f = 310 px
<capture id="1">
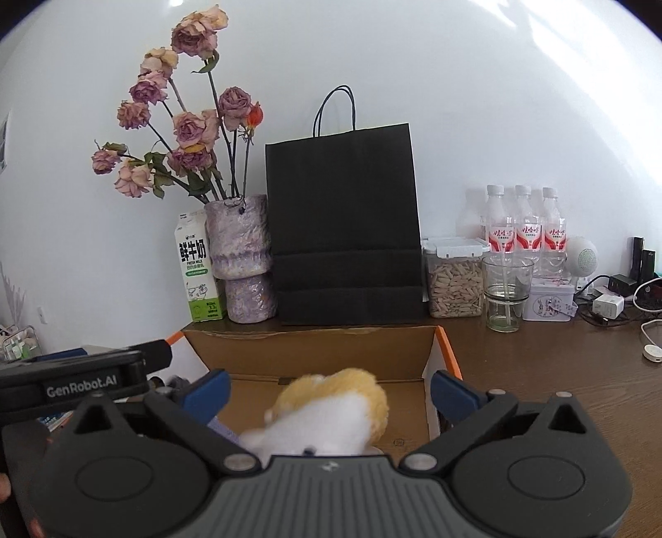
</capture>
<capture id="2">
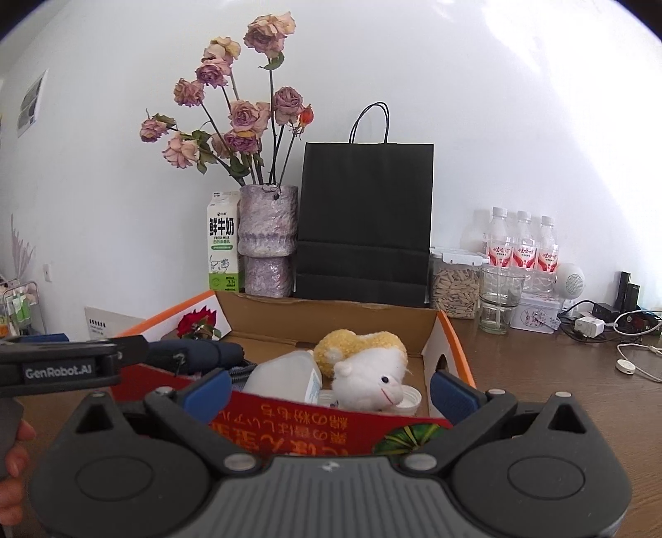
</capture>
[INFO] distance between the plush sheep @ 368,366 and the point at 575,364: 0.376 metres
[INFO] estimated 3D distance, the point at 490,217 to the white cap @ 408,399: 0.518 metres
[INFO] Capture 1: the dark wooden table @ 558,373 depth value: 0.305 metres
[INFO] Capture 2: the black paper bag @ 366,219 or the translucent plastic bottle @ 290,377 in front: the translucent plastic bottle
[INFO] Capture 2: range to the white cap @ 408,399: 0.258 metres
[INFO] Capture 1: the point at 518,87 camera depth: 0.428 metres
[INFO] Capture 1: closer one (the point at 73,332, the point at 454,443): the point at 454,443
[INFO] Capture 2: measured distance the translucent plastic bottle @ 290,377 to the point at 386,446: 0.101 metres
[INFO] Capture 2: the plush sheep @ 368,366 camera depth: 0.264 metres
